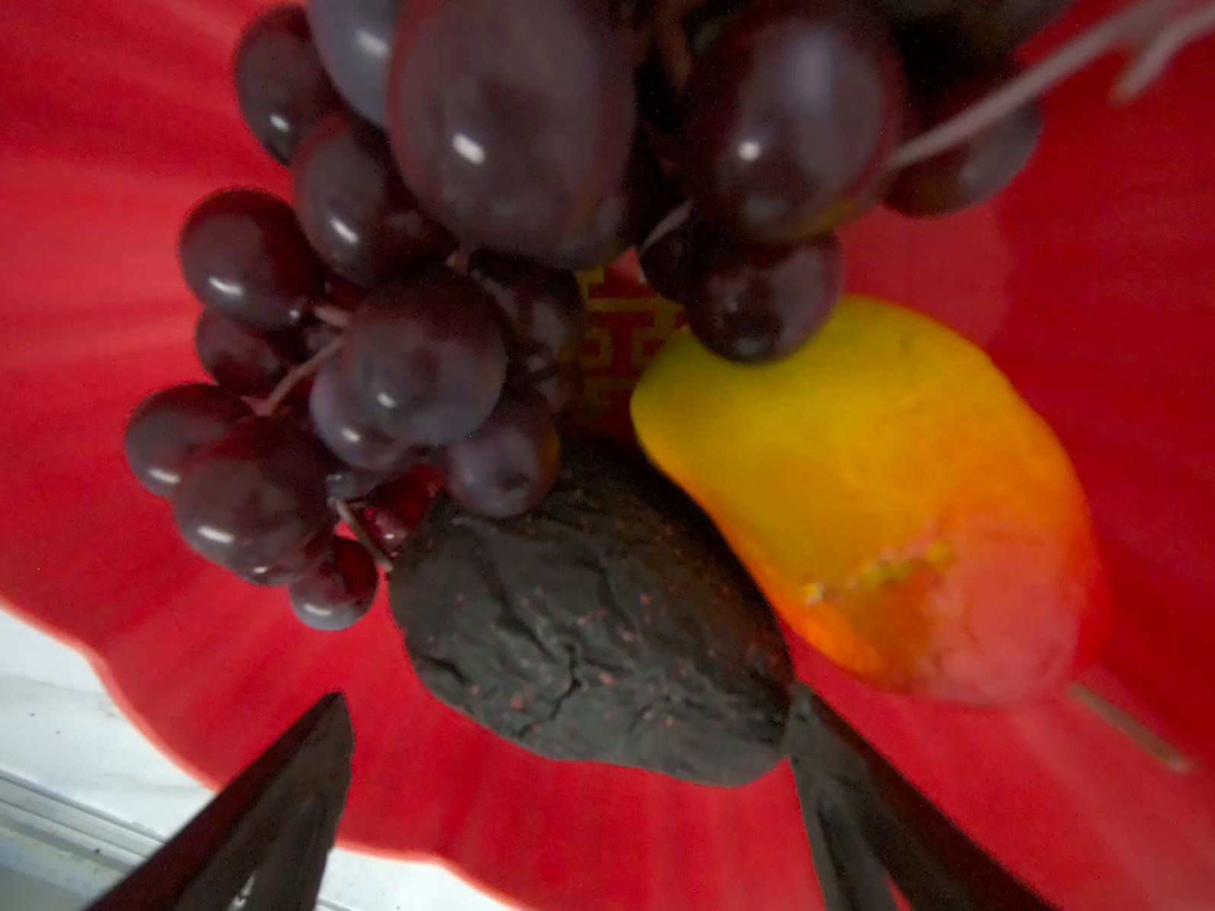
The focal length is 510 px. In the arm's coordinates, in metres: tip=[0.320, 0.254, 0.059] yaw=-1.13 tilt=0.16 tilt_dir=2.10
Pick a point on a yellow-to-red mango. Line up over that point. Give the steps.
Yellow-to-red mango: pixel (875, 469)
Where the gripper would land: (558, 722)
Offset right in the image ≈ 0.039 m
Offset up in the image ≈ 0.055 m
Image right, in the arm's axes = (cos(yaw), sin(yaw)) = (cos(-1.13), sin(-1.13)) = (0.427, -0.904)
Image up, in the arm's axes = (-sin(yaw), cos(yaw)) = (0.904, 0.427)
Move = offset right × image right + offset up × image up = 0.039 × (0.427, -0.904) + 0.055 × (0.904, 0.427) = (0.066, -0.012) m
Target = tip + move = (0.320, 0.254) + (0.066, -0.012) = (0.386, 0.242) m
Distance to move = √(0.066² + (-0.012)²) = 0.067 m
Lined up to begin with (within 0.02 m)? 0.067 ≥ 0.02, so no
